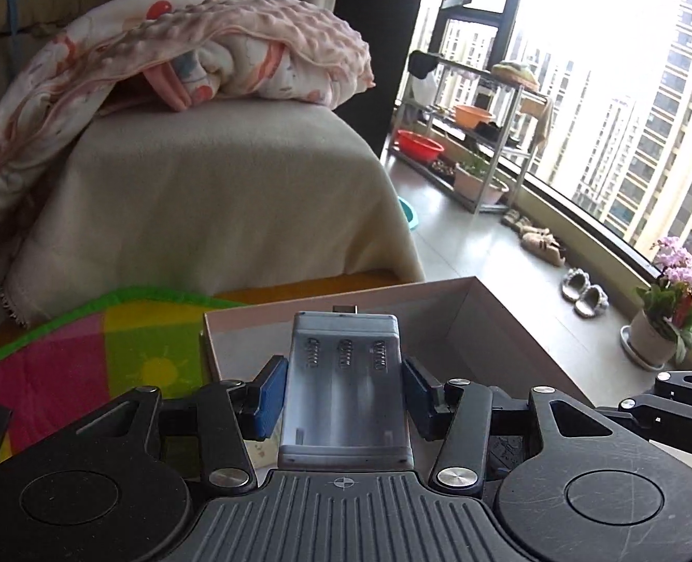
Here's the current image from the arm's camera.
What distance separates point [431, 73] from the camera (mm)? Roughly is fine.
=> 2183 millimeters
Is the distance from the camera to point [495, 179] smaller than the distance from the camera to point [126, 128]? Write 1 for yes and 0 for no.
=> 0
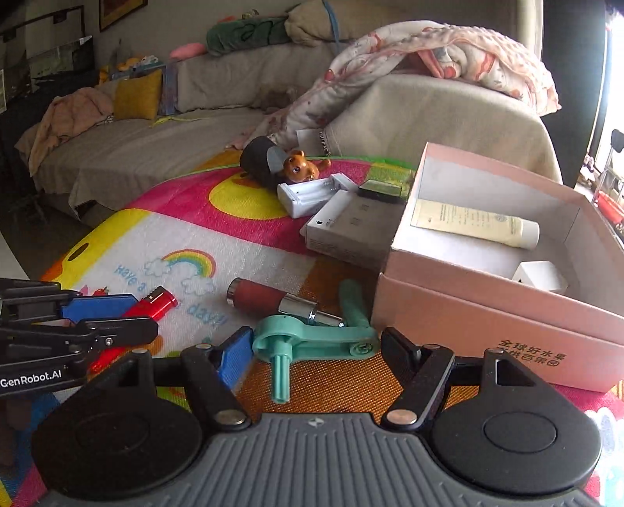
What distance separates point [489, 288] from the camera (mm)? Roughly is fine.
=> 120 millimeters
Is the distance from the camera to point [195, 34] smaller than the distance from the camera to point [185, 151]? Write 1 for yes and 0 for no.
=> 0
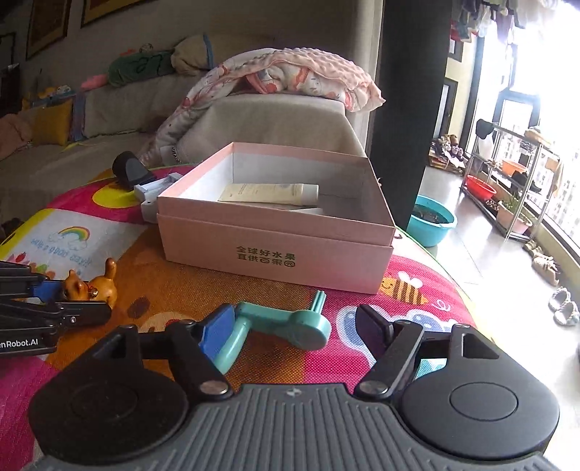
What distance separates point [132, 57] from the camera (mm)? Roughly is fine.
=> 883 millimeters
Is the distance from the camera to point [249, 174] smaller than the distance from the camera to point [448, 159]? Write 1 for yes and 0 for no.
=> 1
